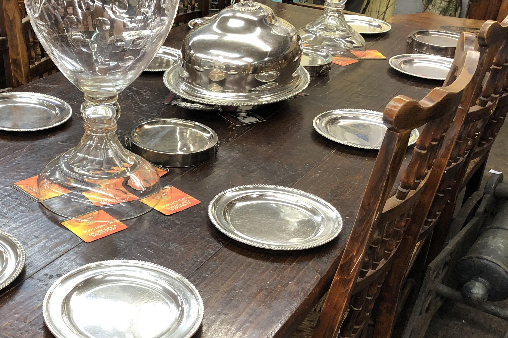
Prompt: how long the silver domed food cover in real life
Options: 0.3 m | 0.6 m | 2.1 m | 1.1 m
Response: 0.3 m

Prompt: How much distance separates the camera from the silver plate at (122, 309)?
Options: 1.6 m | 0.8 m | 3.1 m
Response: 1.6 m

